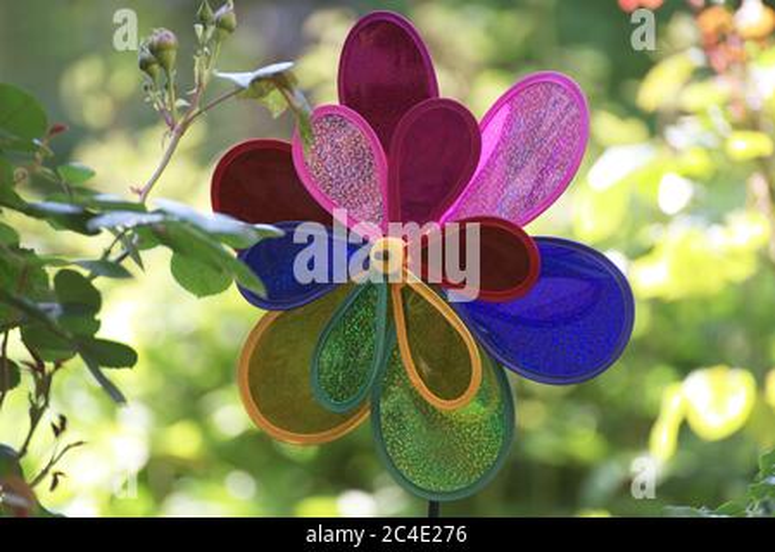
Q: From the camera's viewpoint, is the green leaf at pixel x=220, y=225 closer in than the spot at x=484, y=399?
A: Yes.
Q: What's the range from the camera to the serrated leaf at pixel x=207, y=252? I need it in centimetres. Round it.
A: 96
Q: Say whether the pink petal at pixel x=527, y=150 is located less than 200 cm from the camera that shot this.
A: Yes.
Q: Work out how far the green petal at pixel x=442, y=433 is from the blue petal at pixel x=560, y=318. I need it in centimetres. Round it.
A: 10
